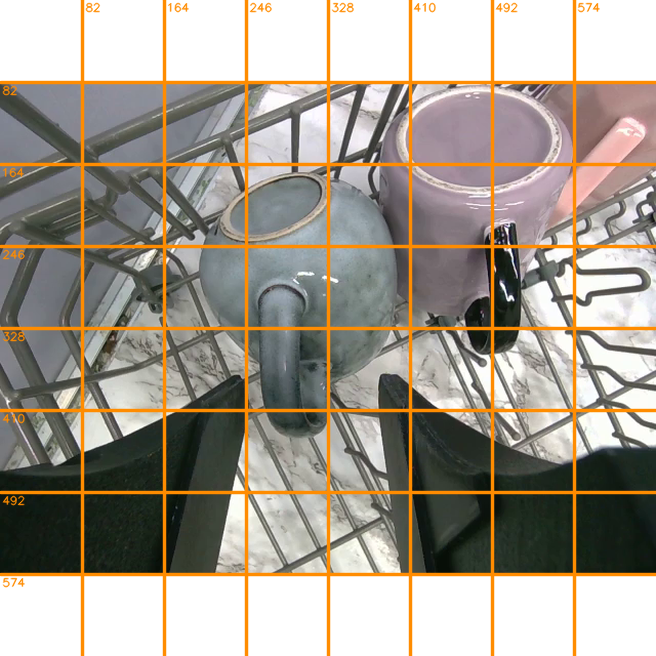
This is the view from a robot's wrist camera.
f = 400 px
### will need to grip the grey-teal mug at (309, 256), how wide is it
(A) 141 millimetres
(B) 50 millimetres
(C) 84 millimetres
C

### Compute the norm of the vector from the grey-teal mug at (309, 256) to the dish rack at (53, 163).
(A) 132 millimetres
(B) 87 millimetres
B

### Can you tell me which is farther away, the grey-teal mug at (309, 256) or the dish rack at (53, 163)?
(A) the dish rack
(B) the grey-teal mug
B

